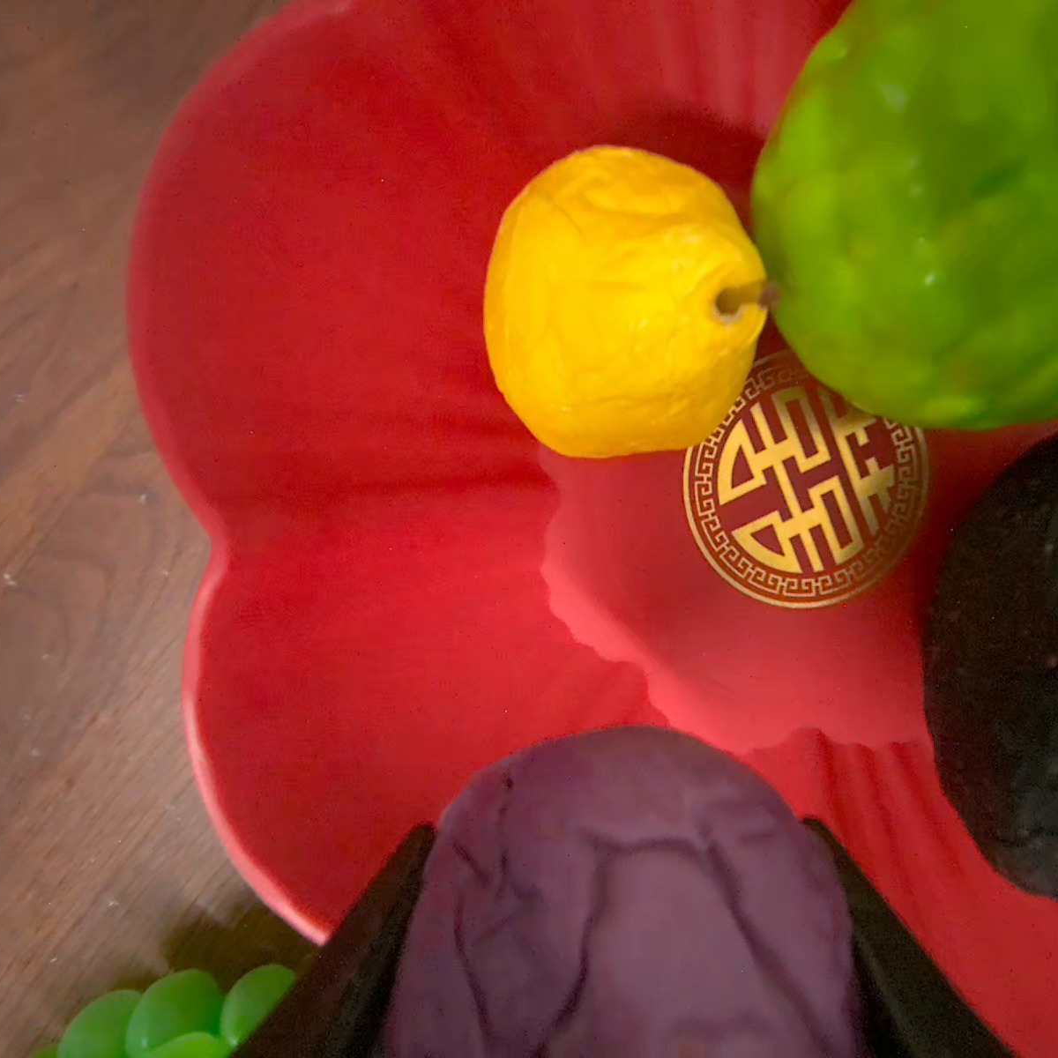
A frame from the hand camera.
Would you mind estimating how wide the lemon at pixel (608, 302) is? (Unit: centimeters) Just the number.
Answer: 4.8
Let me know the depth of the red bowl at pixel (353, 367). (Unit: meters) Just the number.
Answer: 0.122
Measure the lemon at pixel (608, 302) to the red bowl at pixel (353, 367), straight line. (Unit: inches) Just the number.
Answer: 2.4
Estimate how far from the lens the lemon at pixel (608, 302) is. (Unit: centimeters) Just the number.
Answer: 9.0
